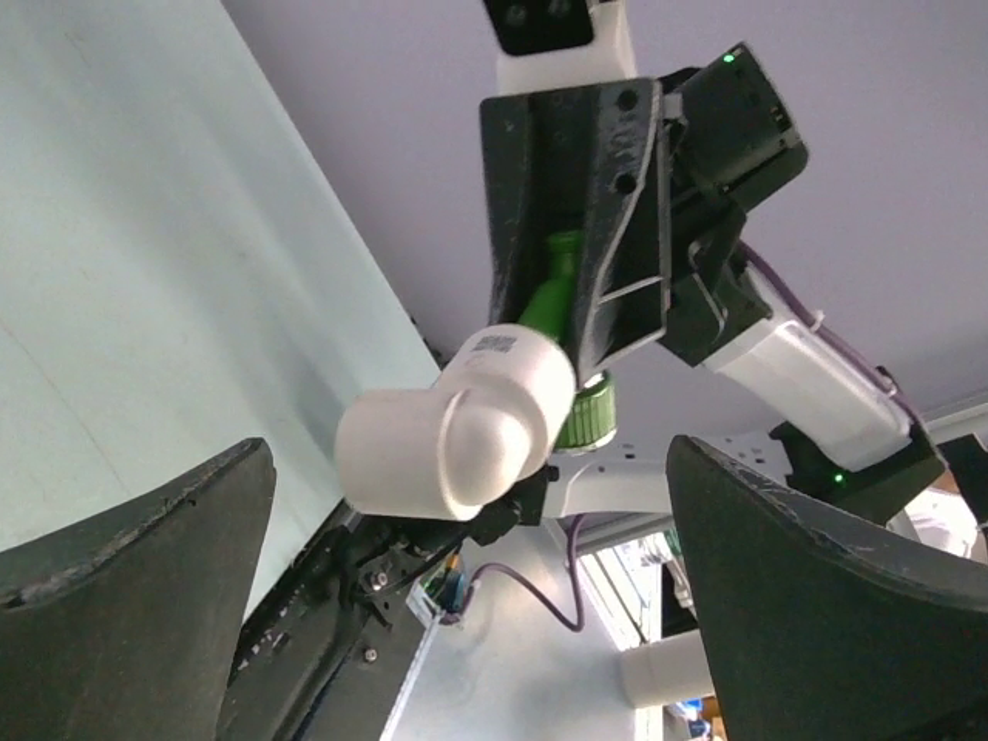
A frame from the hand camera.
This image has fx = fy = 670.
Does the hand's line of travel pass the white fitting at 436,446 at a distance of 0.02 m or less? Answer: yes
